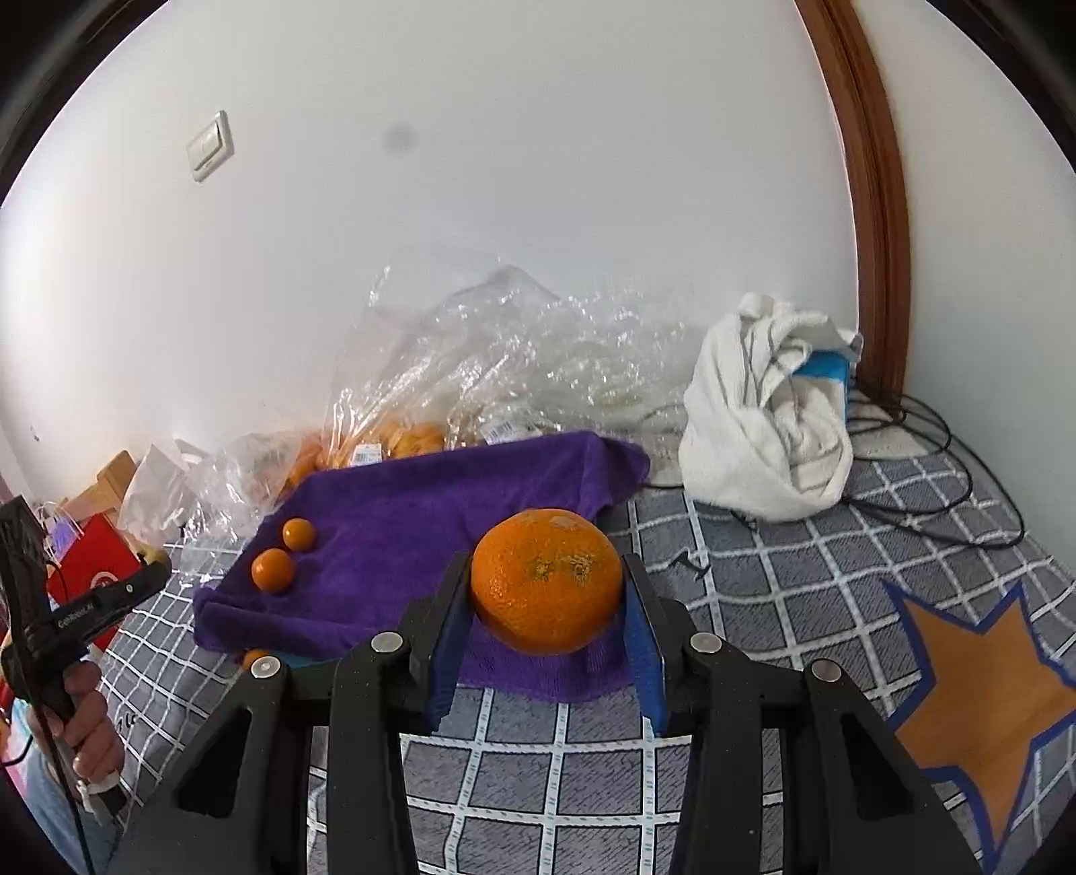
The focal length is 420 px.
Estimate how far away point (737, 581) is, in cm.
22.0
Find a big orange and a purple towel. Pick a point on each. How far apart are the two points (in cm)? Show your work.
Big orange: pixel (547, 578), depth ≈ 9.9 cm
Purple towel: pixel (390, 523), depth ≈ 36.0 cm
Gap across the image ≈ 14.6 cm
Depth gap = 36.0 - 9.9 = 26.1 cm
Distance = √(gap across the image² + depth gap²) = √(14.6² + 26.1²) = 29.9 cm
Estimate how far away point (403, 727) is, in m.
0.064
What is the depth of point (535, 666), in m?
0.187
